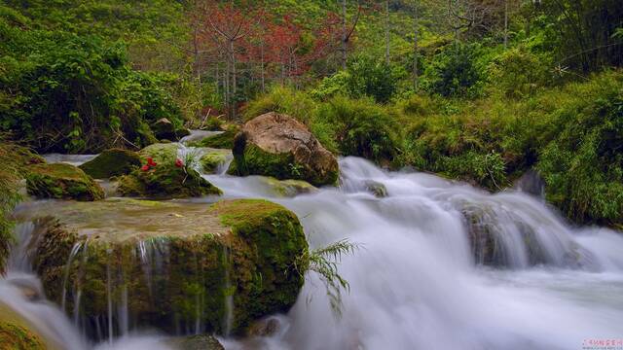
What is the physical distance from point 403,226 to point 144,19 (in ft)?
122

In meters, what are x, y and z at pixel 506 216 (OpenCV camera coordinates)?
(3.27, 0.69, 7.49)

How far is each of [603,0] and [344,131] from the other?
7.13 m

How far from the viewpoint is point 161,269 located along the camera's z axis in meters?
3.69

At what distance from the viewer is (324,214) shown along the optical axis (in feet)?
21.4

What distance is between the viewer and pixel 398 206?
7.68m

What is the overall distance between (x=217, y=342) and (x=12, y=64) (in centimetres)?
732

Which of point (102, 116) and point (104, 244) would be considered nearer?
point (104, 244)

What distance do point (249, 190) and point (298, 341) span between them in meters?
3.75

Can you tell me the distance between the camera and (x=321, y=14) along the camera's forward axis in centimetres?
4106

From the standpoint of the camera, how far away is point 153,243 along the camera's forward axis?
146 inches

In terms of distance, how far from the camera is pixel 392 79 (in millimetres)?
15805

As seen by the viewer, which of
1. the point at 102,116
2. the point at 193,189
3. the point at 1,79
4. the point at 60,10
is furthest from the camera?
the point at 60,10

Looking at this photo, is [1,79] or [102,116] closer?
[1,79]

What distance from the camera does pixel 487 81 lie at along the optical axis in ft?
51.2

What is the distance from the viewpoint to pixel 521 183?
946cm

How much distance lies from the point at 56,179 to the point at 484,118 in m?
9.19

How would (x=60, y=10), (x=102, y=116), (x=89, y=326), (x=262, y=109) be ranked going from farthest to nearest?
(x=60, y=10) → (x=262, y=109) → (x=102, y=116) → (x=89, y=326)

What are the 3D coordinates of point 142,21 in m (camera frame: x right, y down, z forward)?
(-14.11, -12.81, 37.34)

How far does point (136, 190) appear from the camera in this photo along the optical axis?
645cm

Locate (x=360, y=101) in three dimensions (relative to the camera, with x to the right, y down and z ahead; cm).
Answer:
(132, -197, 1198)

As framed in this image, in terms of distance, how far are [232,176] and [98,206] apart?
3.46 m
